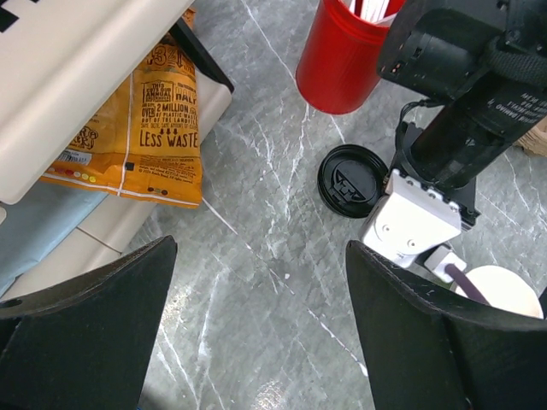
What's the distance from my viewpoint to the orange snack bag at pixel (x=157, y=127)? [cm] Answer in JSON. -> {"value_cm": 35.2}
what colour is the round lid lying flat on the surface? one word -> Black
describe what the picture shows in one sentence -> A view past two dark gripper fingers of a grey veined surface with an orange bag tucked by a pale object on the left, and a red container, a round black lid and black and white robot-like hardware on the right.
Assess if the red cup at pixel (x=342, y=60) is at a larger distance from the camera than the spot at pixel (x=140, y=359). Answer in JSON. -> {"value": true}
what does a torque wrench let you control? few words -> how tightly a fastener is turned
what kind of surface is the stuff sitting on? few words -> grey marble-look surface with white veins
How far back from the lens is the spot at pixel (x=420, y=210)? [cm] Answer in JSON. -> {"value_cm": 22.8}
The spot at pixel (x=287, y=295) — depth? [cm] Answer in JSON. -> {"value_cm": 38.5}
